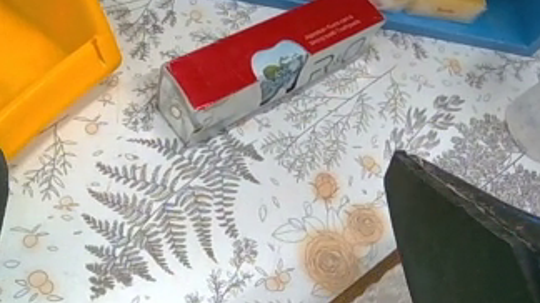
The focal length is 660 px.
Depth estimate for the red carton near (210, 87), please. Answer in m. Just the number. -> 0.439
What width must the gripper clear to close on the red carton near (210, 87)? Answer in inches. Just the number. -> 2.2
